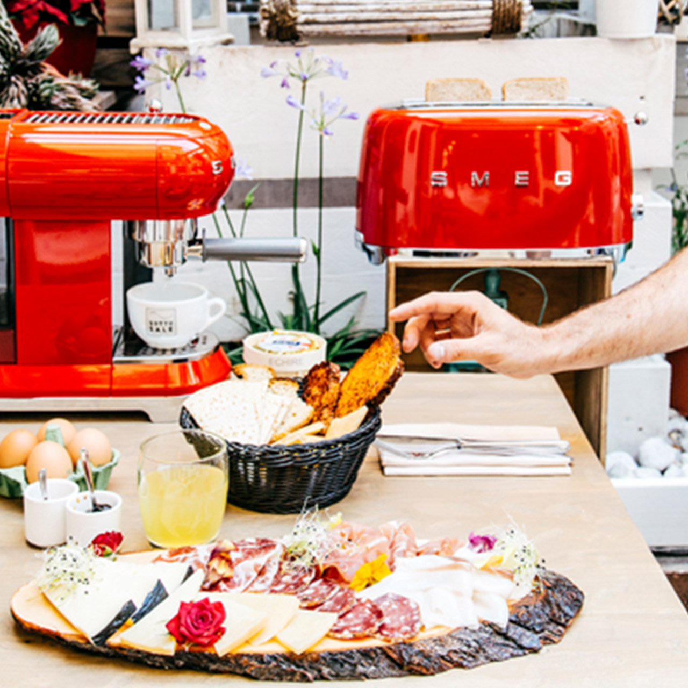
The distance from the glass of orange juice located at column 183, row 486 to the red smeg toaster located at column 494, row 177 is 0.83 metres.
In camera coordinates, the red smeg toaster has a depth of 2.07 metres.
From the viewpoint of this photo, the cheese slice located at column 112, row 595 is 1.31 metres away.
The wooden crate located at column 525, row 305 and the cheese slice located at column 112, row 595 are 1.39 metres apart.
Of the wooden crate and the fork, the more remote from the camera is the wooden crate.
